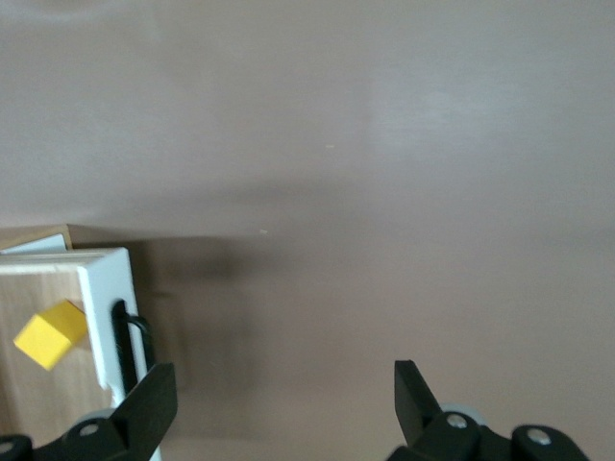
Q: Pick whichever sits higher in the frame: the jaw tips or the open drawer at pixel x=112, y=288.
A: The open drawer at pixel x=112, y=288
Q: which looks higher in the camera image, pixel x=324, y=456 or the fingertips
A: The fingertips
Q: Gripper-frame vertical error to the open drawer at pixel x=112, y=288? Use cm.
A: Down 3.5 cm
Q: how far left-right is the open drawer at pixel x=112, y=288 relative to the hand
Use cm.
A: Left 21.1 cm
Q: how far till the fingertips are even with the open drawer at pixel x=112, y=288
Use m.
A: Approximately 0.257 m
